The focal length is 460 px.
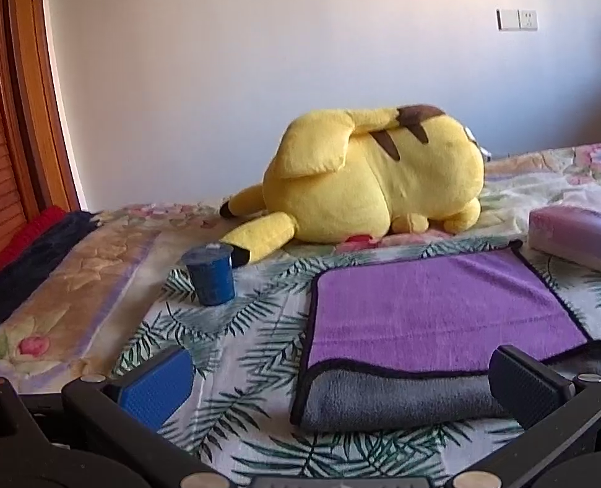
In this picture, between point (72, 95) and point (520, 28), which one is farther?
point (72, 95)

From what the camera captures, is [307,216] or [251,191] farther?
[251,191]

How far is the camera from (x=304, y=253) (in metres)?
0.70

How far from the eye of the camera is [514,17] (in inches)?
57.85

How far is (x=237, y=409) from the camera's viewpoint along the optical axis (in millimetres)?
371

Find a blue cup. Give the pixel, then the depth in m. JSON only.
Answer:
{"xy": [210, 274], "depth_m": 0.552}

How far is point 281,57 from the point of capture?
1.61 metres

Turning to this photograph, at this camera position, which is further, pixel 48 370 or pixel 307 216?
pixel 307 216

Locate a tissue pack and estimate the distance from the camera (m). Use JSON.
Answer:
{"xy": [587, 240], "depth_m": 0.492}

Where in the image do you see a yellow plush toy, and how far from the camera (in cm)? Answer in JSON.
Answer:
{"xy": [371, 185], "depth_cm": 72.5}

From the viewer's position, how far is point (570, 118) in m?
1.58

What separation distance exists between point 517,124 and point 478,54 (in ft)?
1.03

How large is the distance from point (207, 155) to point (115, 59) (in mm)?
560

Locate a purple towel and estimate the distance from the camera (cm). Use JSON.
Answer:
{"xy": [438, 309], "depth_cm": 47.4}

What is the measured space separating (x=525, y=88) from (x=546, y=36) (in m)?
0.24

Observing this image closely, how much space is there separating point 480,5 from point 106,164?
1.62m

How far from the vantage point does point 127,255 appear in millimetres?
761

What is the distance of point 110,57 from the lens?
1.63 meters

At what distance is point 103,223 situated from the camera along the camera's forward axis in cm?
91.5

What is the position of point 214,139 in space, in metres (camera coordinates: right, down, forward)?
(-0.338, -0.403, 1.742)

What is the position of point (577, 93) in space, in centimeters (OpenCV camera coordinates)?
(110.1, -61.6, 154.2)
